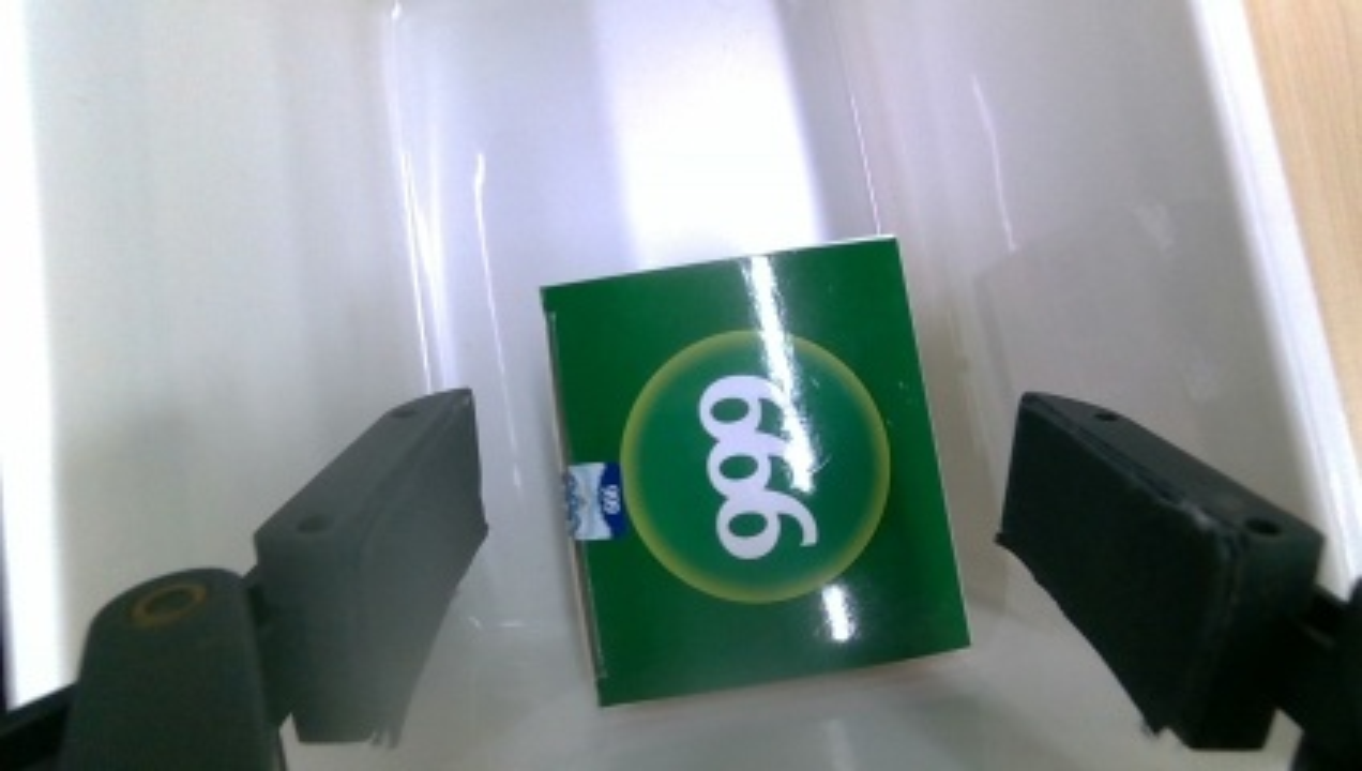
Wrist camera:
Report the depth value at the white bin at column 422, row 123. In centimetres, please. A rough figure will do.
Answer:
23
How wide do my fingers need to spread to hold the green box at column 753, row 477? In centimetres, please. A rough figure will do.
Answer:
8
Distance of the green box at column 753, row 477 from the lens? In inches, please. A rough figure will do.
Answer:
6
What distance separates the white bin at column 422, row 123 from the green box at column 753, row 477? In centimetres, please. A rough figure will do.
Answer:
17
